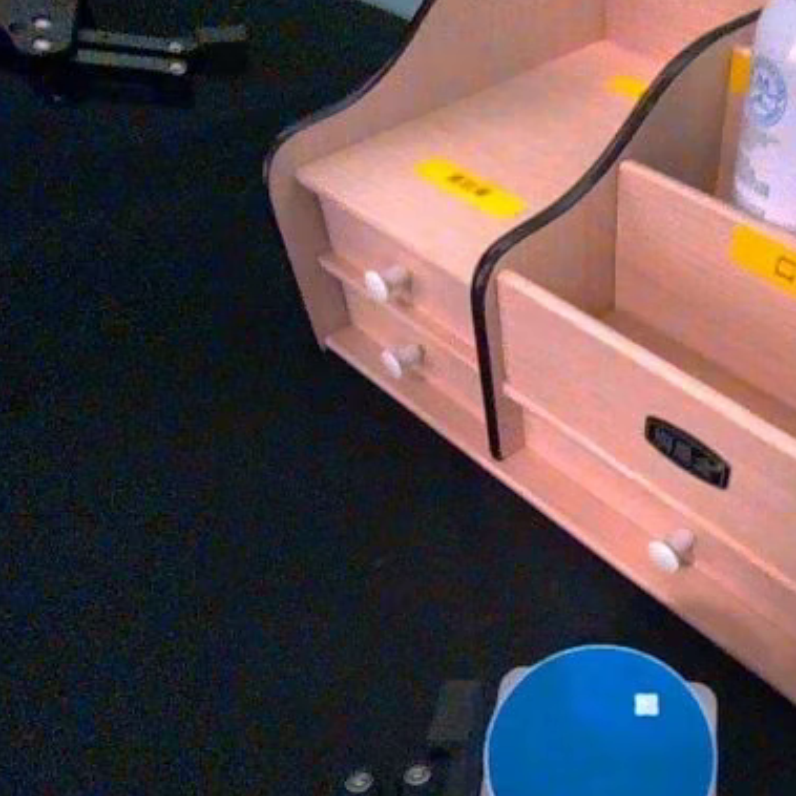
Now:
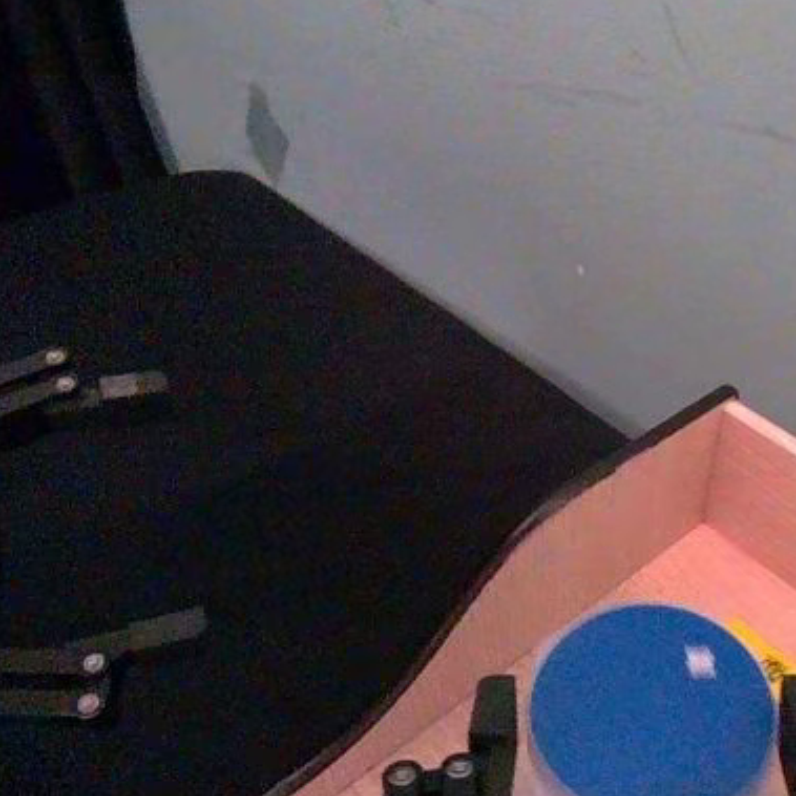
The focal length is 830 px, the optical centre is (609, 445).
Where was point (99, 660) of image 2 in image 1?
[179, 46]
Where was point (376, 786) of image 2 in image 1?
[378, 142]
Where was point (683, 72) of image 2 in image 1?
out of view
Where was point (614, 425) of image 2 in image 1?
hidden
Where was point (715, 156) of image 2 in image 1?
out of view
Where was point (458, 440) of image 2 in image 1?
hidden
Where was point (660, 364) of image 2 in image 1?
hidden
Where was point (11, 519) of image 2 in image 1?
[61, 150]
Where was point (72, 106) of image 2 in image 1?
out of view
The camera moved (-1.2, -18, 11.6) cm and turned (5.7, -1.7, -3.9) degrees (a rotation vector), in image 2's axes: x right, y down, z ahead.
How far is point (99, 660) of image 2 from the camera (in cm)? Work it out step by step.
In image 1: (179, 46)
Lens distortion: small
Corrected for the turn = (179, 46) rotated by (-5.7, 1.7, 3.9) degrees = (251, 123)
Parallax in y = 123 - 660 = -537 px
Pixels from centre = 123 - 445 = -322 px
Depth = (focal length · move down - pixels from centre · move ahead) / parallax = (830 · (-18) - (-322) · 11.6) / (-537) = (-14940 - (-3735.2)) / (-537) = -11204.8 / (-537) = 20.9 cm
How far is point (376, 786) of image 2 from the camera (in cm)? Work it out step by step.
In image 1: (378, 142)
Lens distortion: small
Corrected for the turn = (378, 142) rotated by (-5.7, 1.7, 3.9) degrees = (429, 221)
Parallax in y = 221 - 786 = -565 px
Pixels from centre = 221 - 445 = -224 px
Depth = (focal length · move down - pixels from centre · move ahead) / parallax = (830 · (-18) - (-224) · 11.6) / (-565) = (-14940 - (-2598.4)) / (-565) = -12341.6 / (-565) = 21.8 cm
